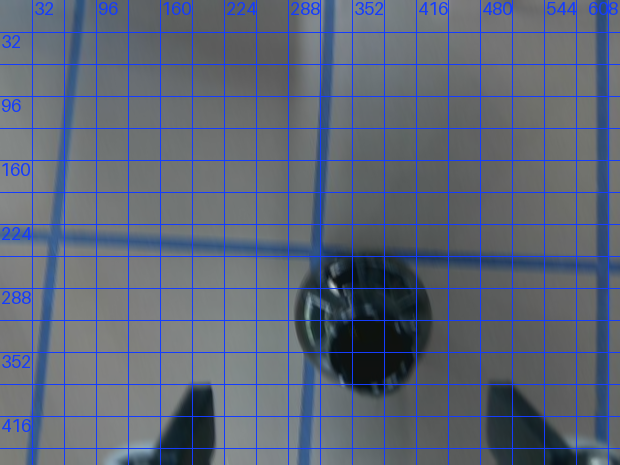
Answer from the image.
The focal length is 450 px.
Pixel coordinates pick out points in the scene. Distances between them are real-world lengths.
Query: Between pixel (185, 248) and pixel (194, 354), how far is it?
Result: around 9.2 centimetres
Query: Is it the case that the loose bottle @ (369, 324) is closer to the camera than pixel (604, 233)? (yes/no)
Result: yes
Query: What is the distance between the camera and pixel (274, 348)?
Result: around 38.4 centimetres
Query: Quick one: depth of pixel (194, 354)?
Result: around 38.8 centimetres
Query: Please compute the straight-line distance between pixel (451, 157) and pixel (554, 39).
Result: around 14.0 centimetres
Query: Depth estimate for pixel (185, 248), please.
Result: around 39.6 centimetres
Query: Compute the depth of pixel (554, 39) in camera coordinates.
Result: around 39.3 centimetres
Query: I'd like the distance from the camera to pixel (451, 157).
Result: around 39.0 centimetres
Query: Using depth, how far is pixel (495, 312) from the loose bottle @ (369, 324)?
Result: around 27.9 centimetres
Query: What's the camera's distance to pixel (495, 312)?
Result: around 37.6 centimetres
